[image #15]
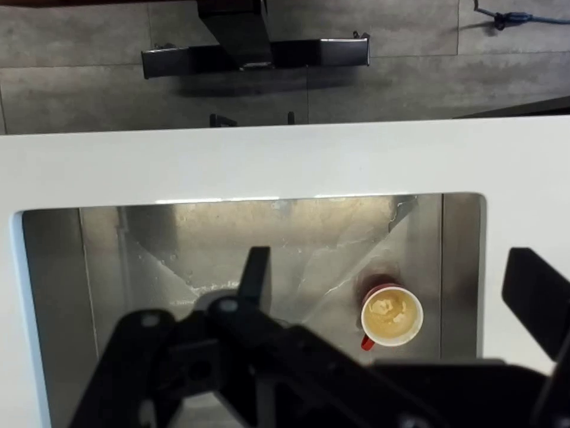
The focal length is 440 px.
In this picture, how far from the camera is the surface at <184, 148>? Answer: 50.3 centimetres.
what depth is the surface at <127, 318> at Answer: 11.0 centimetres from the camera.
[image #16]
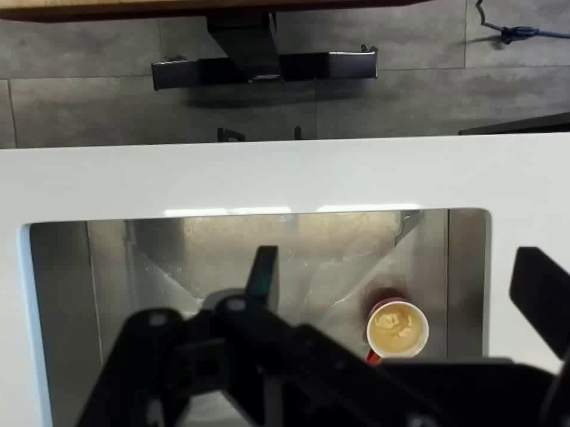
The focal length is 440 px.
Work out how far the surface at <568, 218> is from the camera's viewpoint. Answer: The surface at <568, 218> sits about 49.9 centimetres away.
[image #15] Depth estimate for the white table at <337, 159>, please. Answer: Its depth is about 50.0 centimetres.
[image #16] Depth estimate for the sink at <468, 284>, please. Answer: It's roughly 61.2 centimetres from the lens.
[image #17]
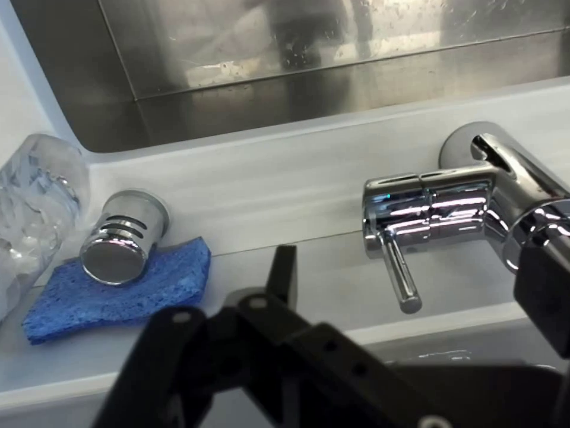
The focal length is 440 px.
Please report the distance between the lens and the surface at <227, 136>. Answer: Somewhere near 31.1 centimetres.
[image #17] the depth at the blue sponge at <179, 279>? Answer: Close to 28.6 centimetres.
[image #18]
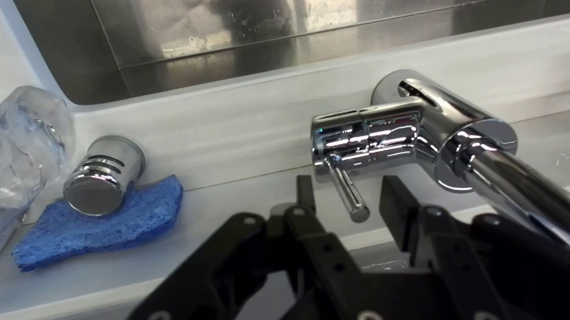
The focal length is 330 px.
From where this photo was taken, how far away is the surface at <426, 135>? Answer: Maybe 21.3 centimetres.
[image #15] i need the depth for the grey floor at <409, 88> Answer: Approximately 145.2 centimetres.
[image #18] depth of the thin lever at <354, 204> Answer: The thin lever at <354, 204> sits about 16.8 centimetres away.
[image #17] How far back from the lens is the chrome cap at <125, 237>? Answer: That's 27.8 centimetres.
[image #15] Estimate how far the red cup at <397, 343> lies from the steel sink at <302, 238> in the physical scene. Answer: About 21.5 centimetres.
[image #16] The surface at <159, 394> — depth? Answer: Maybe 8.8 centimetres.
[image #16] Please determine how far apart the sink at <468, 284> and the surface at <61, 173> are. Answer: Somewhere around 54.9 centimetres.
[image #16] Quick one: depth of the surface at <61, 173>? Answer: About 51.7 centimetres.
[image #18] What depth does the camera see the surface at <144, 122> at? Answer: Close to 26.8 centimetres.
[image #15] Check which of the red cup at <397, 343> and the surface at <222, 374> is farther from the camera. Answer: That's the red cup at <397, 343>.
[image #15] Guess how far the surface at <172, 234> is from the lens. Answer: I'd estimate 69.7 centimetres.
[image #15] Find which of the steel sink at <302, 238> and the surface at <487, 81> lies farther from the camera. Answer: That would be the surface at <487, 81>.
